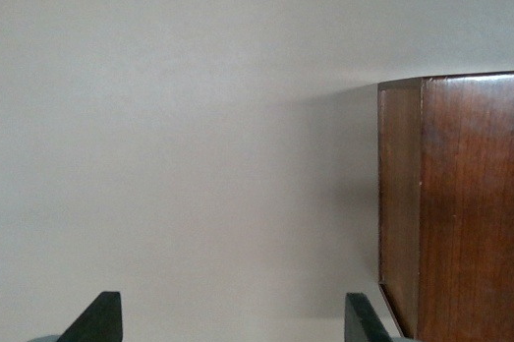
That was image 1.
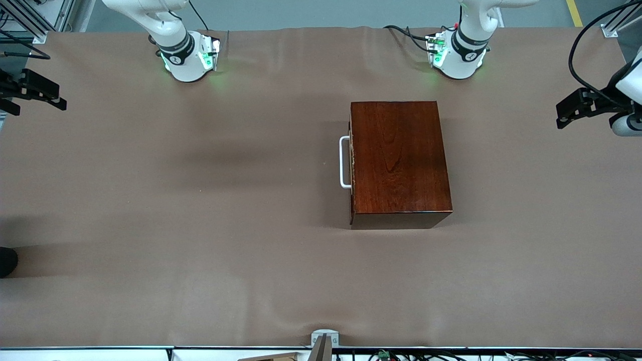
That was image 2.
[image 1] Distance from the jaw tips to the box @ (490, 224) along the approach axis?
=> about 9.8 in
